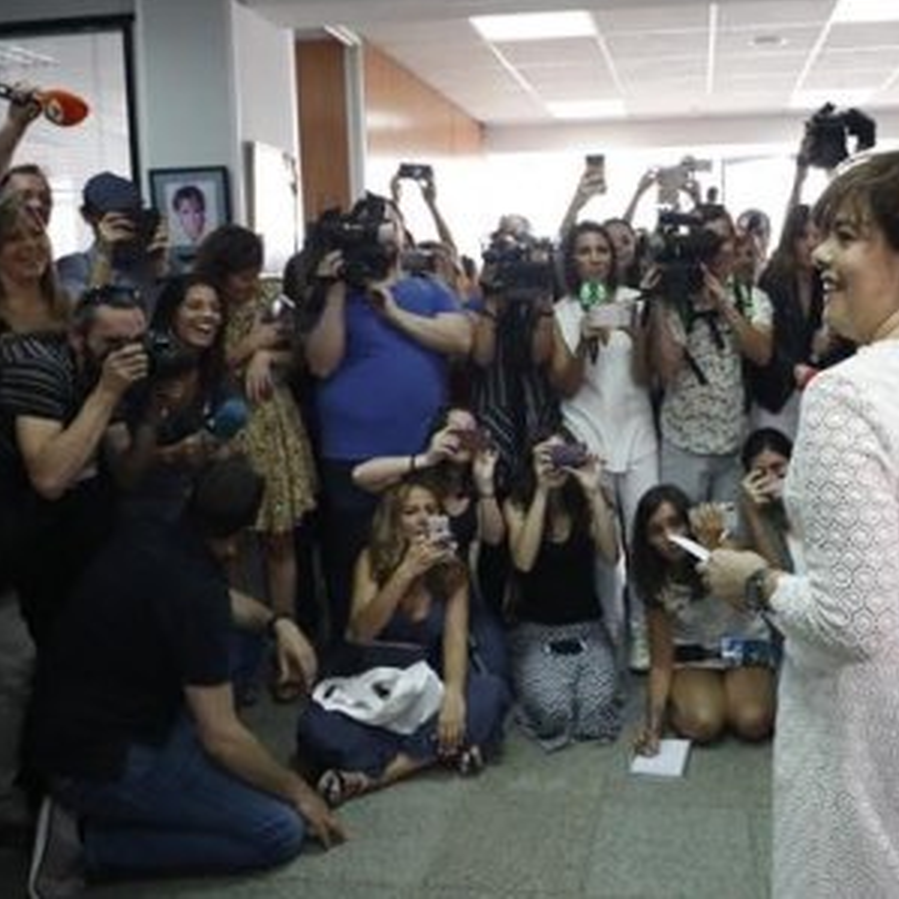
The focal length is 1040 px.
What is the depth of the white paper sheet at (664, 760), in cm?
262.2
